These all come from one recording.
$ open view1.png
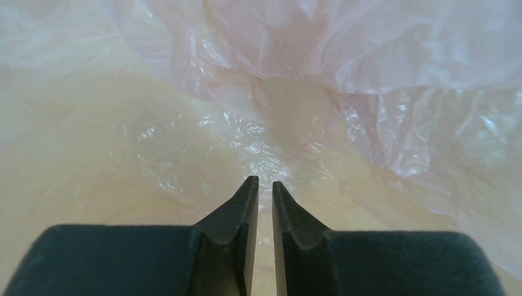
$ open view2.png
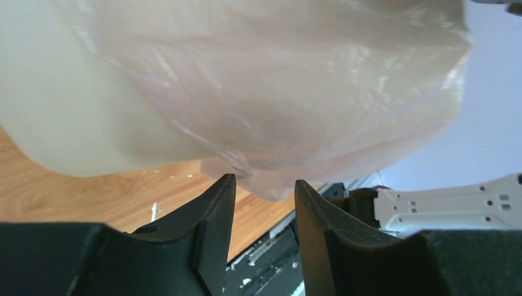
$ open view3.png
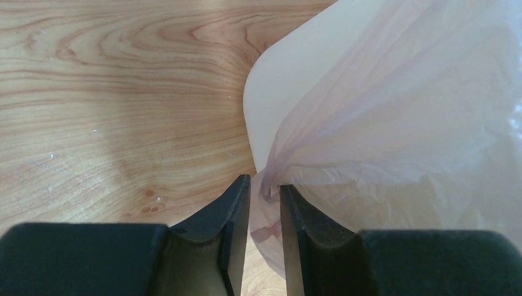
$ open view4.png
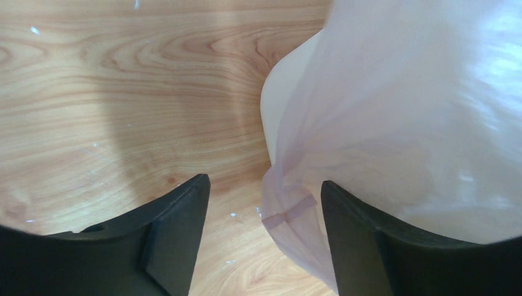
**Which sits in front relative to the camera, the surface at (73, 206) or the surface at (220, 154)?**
The surface at (73, 206)

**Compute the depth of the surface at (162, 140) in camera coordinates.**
About 0.198 m

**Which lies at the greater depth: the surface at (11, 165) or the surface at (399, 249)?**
The surface at (11, 165)

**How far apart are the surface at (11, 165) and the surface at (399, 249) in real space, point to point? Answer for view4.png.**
About 0.213 m

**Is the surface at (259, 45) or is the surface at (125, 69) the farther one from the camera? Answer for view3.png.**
The surface at (259, 45)

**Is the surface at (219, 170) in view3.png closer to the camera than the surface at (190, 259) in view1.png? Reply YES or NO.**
NO

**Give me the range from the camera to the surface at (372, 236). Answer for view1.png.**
About 0.034 m

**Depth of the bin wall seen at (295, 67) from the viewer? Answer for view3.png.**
About 0.214 m

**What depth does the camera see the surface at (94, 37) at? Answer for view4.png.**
About 0.178 m

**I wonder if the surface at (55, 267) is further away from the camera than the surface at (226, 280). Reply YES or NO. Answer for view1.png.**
NO

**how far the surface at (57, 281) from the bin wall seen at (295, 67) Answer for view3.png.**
About 0.207 m

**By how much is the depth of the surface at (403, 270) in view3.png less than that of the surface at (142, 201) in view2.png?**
0.289 m

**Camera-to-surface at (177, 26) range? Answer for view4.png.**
About 0.201 m

